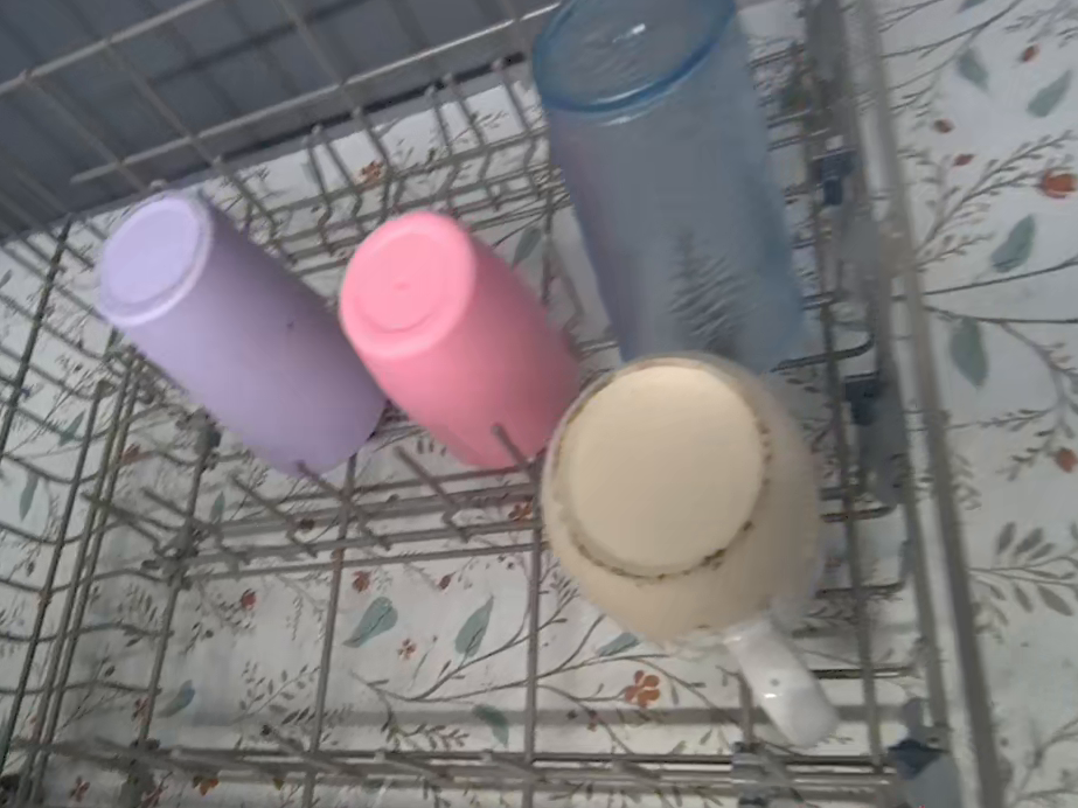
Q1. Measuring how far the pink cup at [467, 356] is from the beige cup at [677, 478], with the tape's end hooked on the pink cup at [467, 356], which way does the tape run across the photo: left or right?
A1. Right.

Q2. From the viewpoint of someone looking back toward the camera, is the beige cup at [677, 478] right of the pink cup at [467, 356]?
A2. No.

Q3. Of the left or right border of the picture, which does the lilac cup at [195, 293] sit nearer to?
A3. Left.

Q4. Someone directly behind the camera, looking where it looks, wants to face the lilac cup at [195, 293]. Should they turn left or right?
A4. Left.

